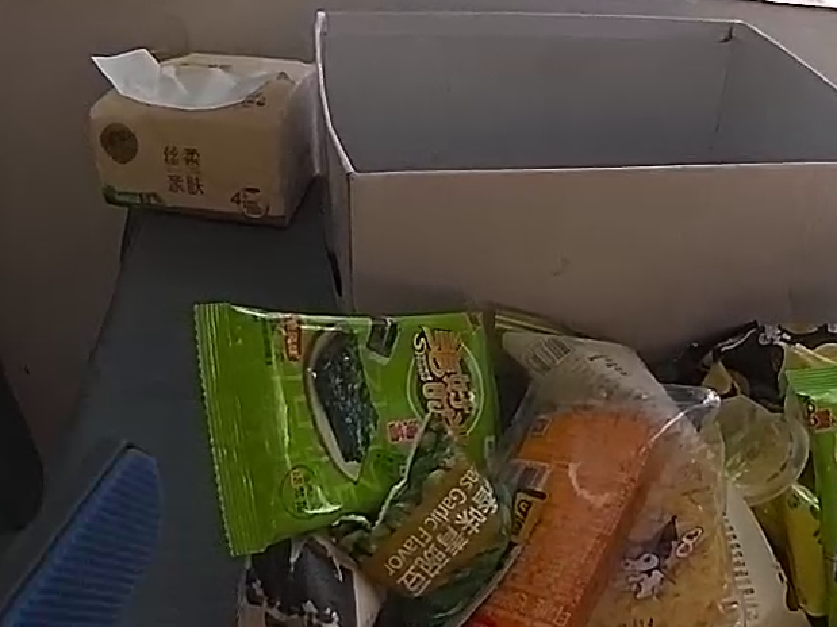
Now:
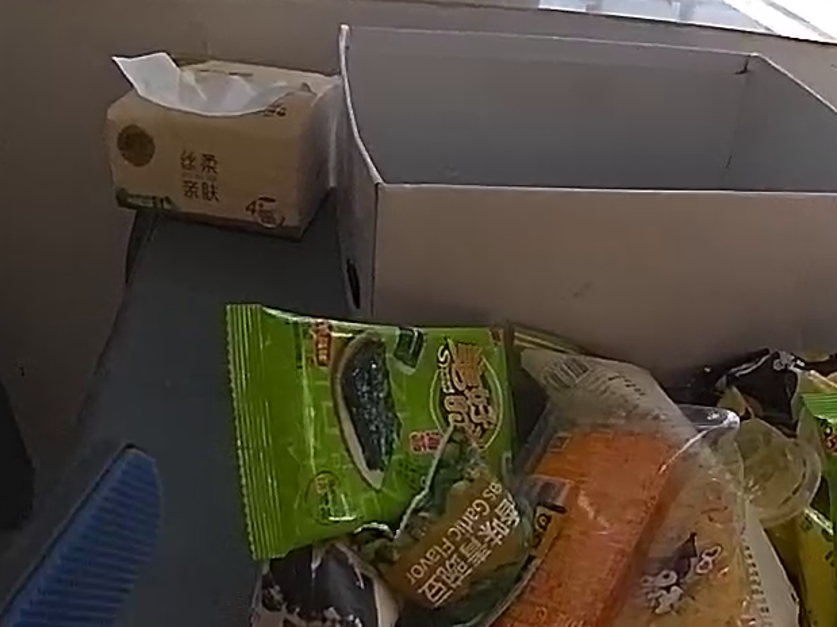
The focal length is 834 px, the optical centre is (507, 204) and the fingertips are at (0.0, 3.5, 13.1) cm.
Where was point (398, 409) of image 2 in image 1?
[373, 399]
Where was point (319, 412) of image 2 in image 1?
[292, 407]
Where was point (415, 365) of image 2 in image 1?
[390, 355]
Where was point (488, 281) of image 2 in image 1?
[469, 264]
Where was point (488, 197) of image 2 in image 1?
[463, 181]
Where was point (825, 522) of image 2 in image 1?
[812, 498]
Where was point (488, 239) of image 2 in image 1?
[464, 223]
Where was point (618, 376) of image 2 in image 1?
[600, 355]
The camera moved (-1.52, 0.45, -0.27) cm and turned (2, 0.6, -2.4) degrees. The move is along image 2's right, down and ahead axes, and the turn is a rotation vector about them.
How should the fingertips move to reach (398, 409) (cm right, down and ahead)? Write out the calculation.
In image 1: (373, 399)
Lens distortion: small
Without the rotation = (373, 399) rotated by (-2, -0.6, 2.4) degrees = (354, 424)
Shift in x = 354 - 398 = -44 px
Pixels from centre = 354 - 507 = -153 px
Depth = (focal length * move right - pixels from centre * move ahead) / shift = (834 * (-1.52) - (-153) * (-0.27)) / (-44) = (-1267.68 - 41.31) / (-44) = -1308.99 / (-44) = 29.7 cm
Right of the camera ≈ -4.0 cm
Down from the camera ≈ 7.5 cm
Offset = (right, down, depth) - fingertips = (-4.0, 7.5, 29.7) - (0.0, 3.5, 13.1) = (-4.0, 4.0, 16.6) cm
Would the fingertips close on that exact spot? no
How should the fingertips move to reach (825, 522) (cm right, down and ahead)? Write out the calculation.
In image 1: (812, 498)
Lens distortion: too large to triangulate
Estimated depth ≈ 30.5 cm
Right of the camera ≈ 13.0 cm
Down from the camera ≈ 13.0 cm
Offset = (right, down, depth) - fingertips = (13.0, 13.0, 30.5) - (0.0, 3.5, 13.1) = (13.0, 9.5, 17.4) cm
Would the fingertips close on that exact spot? no
